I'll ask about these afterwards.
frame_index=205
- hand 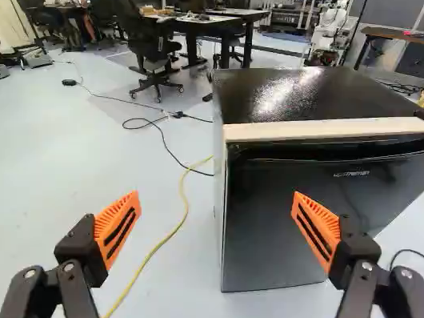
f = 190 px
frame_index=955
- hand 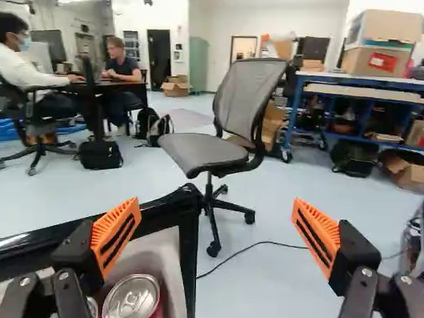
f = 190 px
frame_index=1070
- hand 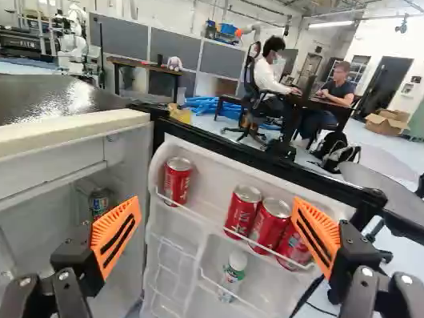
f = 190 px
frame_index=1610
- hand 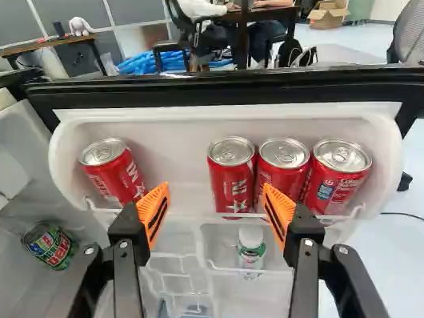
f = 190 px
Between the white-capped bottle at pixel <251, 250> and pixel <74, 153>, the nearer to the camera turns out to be pixel <74, 153>.
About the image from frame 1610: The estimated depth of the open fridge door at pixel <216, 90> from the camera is 21 cm.
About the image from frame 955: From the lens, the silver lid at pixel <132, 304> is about 20 cm away.
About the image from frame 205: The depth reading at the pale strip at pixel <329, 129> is 35 cm.
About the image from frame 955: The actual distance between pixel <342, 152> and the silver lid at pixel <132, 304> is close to 248 cm.
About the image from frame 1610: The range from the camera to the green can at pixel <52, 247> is 40 cm.
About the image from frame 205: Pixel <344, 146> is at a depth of 33 cm.
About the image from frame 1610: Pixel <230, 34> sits 198 cm from the camera.
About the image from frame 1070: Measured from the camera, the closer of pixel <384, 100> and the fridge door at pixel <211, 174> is the fridge door at pixel <211, 174>.
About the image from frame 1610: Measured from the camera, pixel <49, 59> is 250 cm away.
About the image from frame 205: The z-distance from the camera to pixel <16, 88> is 269 cm.
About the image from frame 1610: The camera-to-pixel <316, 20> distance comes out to 473 cm.
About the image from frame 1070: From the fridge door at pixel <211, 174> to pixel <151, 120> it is 19 cm.
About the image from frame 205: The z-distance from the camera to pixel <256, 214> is 43 cm.
